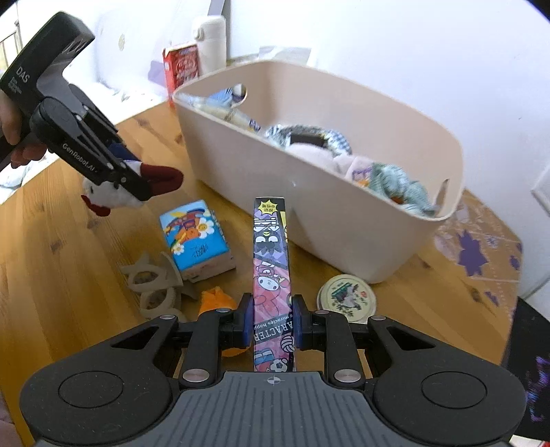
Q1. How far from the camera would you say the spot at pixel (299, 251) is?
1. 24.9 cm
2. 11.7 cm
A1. 1

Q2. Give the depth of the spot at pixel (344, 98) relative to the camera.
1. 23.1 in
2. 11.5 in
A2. 2

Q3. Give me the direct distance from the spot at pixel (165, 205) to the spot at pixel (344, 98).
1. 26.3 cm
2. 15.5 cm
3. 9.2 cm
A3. 1

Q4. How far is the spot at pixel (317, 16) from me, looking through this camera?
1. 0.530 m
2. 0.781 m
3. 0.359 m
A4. 3

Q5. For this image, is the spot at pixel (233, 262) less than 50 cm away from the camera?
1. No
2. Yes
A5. 2

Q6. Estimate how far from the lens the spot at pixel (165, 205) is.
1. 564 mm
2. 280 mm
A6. 2

